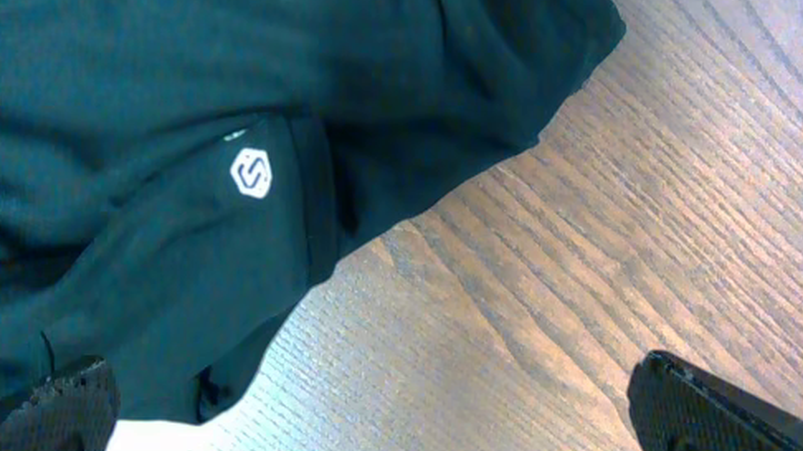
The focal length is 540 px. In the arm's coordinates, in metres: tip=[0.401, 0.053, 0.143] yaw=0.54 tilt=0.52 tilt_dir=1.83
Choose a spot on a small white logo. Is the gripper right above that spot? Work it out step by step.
Small white logo: at (251, 169)
Where the gripper would land: (324, 285)
Gap right in the image ≈ -0.029 m
Gap up in the image ≈ 0.047 m
Image right, in the arm's axes = (cos(yaw), sin(yaw)) = (cos(0.54), sin(0.54)) = (0.858, 0.514)
Image up, in the arm's axes = (-sin(yaw), cos(yaw)) = (-0.514, 0.858)
Move = gap right · image right + gap up · image up = -0.029 · (0.858, 0.514) + 0.047 · (-0.514, 0.858) = (-0.049, 0.025) m
Goal = tip + move = (0.401, 0.053) + (-0.049, 0.025) = (0.352, 0.078) m
Length of the move = √((-0.049)² + 0.025²) = 0.055 m
Lined up (within 0.02 m)? 0.055 ≥ 0.02, so no
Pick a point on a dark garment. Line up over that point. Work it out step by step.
Dark garment: at (119, 50)
Where the gripper would land: (324, 285)
Gap right in the image ≈ -0.088 m
Gap up in the image ≈ 0.100 m
Image right, in the arm's axes = (cos(yaw), sin(yaw)) = (cos(0.54), sin(0.54)) = (0.858, 0.514)
Image up, in the arm's axes = (-sin(yaw), cos(yaw)) = (-0.514, 0.858)
Move = gap right · image right + gap up · image up = -0.088 · (0.858, 0.514) + 0.100 · (-0.514, 0.858) = (-0.127, 0.041) m
Goal = tip + move = (0.401, 0.053) + (-0.127, 0.041) = (0.274, 0.094) m
Length of the move = √((-0.127)² + 0.041²) = 0.133 m
Already lined up (within 0.02 m)? 0.133 ≥ 0.02, so no
